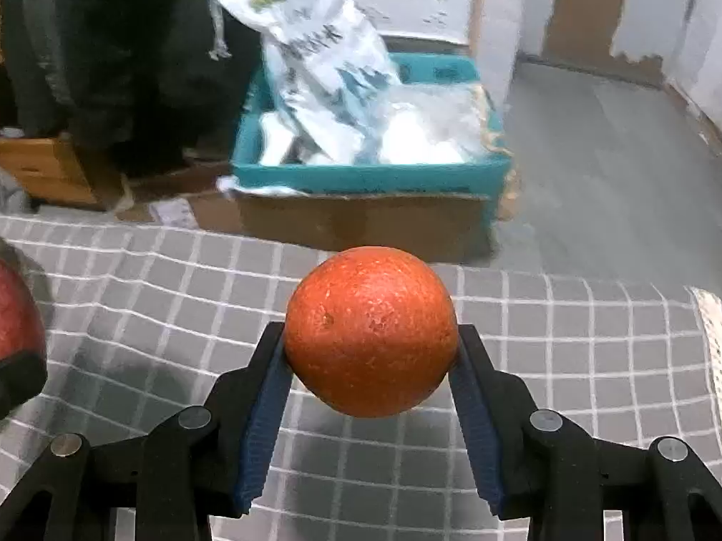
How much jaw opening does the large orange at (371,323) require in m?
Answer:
0.040 metres
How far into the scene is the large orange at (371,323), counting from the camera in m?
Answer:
0.094 metres
